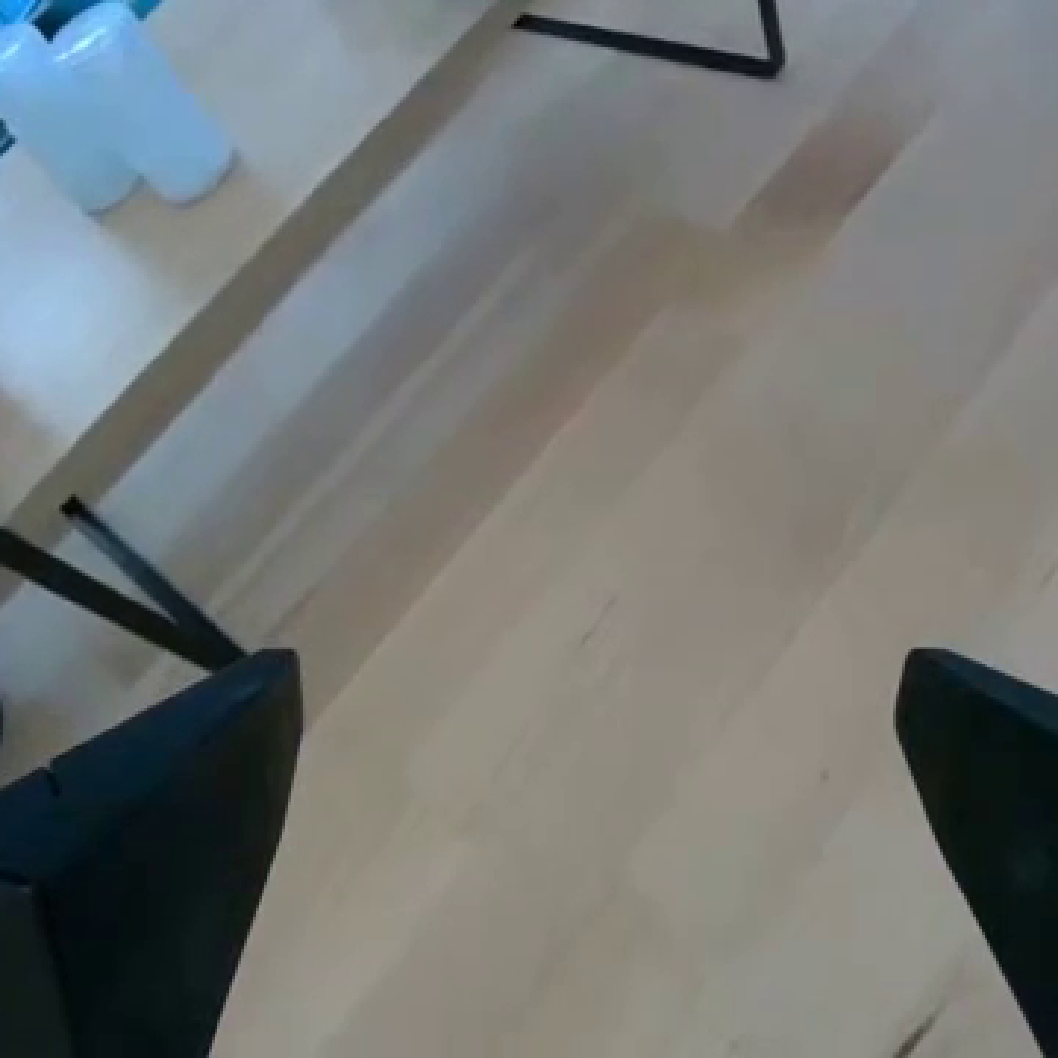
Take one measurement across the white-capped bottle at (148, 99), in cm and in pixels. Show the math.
Actual size ≈ 3.0 cm
Edges: (111, 129), (178, 77)
Size in pixels = √((178 - 111)² + (129 - 77)²) = 85 px
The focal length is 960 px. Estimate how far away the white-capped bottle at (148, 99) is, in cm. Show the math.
Depth = focal length · actual size / size in pixels = 960 · 3.0 / 85 = 33.9 cm
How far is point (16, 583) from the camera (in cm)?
51.1
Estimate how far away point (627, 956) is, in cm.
31.3
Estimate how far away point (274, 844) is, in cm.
9.9
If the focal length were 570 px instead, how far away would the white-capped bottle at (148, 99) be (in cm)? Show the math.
Depth = focal length · actual size / size in pixels = 570 · 3.0 / 85 = 20.1 cm
